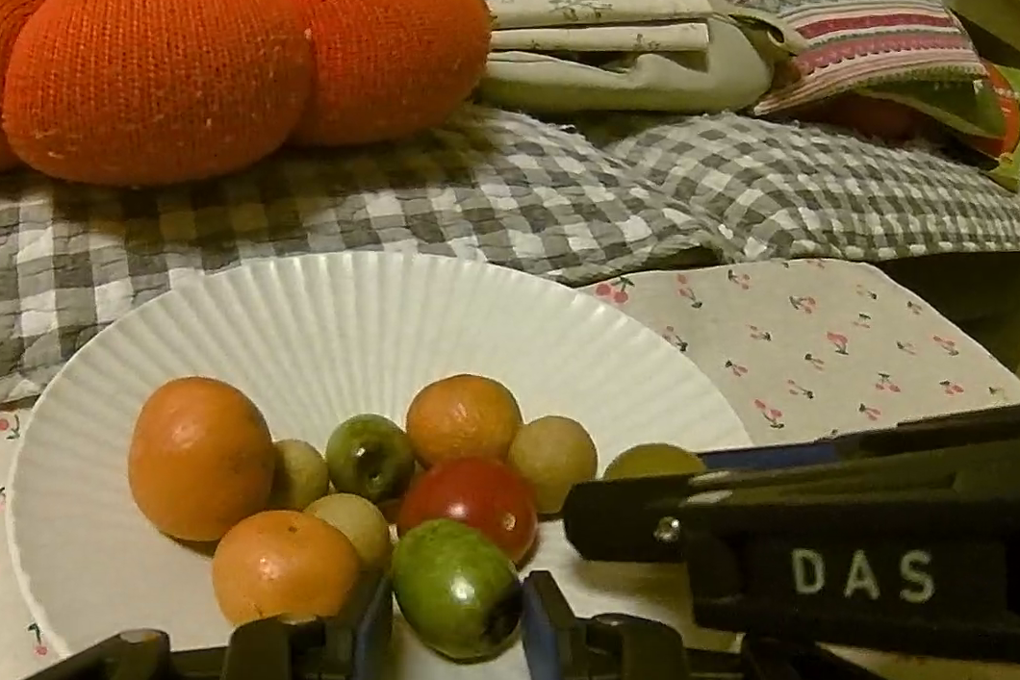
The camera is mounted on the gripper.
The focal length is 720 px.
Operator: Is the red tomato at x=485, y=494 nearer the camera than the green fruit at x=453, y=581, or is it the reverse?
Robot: green fruit
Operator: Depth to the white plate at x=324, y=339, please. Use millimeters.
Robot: 253
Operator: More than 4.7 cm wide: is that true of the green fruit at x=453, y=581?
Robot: no
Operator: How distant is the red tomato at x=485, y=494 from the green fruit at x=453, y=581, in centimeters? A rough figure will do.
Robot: 4
